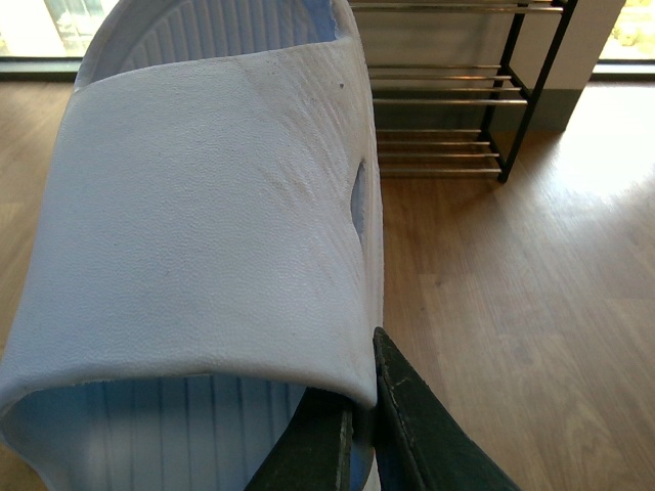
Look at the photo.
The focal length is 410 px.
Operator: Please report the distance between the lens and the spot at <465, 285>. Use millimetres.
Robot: 687 millimetres.
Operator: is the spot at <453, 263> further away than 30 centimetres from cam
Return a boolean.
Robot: True
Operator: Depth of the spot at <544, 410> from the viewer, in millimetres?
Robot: 544 millimetres.
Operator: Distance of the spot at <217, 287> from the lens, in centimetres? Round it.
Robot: 6 centimetres.
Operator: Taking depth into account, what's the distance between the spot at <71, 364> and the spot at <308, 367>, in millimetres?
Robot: 37 millimetres.
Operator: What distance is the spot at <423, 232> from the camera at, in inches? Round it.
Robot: 30 inches.
